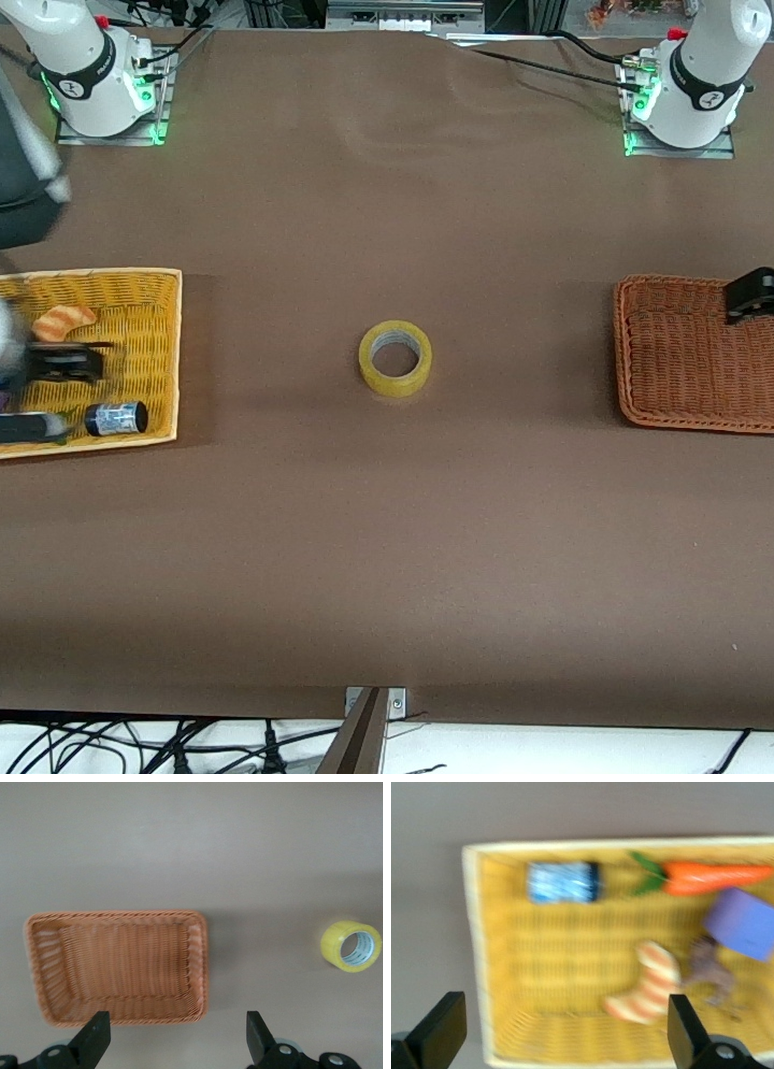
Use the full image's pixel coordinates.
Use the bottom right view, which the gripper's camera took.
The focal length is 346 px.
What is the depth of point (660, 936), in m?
0.45
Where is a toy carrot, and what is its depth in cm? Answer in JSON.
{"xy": [717, 875], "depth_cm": 39.9}
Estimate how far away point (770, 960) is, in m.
0.45
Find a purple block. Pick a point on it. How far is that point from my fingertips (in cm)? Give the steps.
Where the fingertips would meet: at (570, 1001), depth ≈ 16.4 cm
Purple block: at (747, 922), depth ≈ 38.5 cm
Forward = object depth - fingertip depth = 38.5 - 16.4 = 22.1 cm
Right of the fingertips ≈ 18.4 cm
Down from the fingertips ≈ -0.8 cm
Straight-line distance = sqrt(forward^2 + right^2 + down^2) = sqrt(22.1^2 + 18.4^2 + (-0.8)^2) = 28.8 cm
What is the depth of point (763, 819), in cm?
41.8
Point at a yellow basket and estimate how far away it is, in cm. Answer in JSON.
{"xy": [555, 955], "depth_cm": 44.4}
